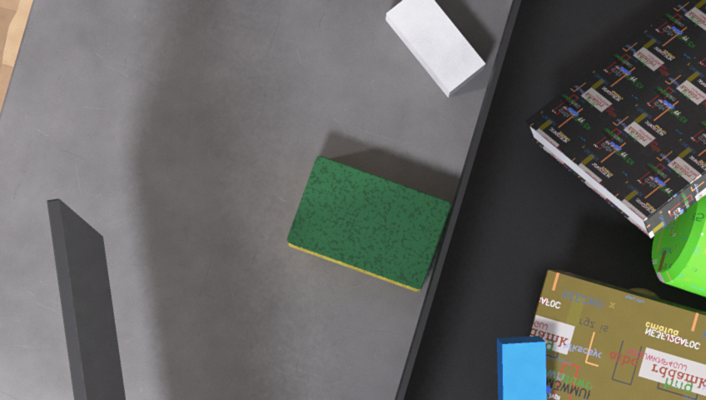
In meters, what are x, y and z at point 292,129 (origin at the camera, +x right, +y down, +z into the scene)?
(-0.048, -0.056, 2.215)

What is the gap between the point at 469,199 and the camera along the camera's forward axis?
2207 millimetres

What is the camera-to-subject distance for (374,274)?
7.142 feet

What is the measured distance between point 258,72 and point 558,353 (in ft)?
1.106

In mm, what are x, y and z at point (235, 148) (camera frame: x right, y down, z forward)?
(-94, -41, 2214)

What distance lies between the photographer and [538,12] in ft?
7.286

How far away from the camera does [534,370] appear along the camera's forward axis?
207.9cm

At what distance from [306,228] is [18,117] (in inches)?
9.90

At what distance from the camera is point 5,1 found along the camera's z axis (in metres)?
2.963

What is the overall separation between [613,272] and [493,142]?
14.0cm

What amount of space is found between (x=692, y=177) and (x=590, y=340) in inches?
5.92

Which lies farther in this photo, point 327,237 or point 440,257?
point 327,237

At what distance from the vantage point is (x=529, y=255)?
86.74 inches

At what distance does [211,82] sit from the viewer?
7.278ft

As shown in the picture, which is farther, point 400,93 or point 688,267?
point 400,93

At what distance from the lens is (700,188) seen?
2059 mm
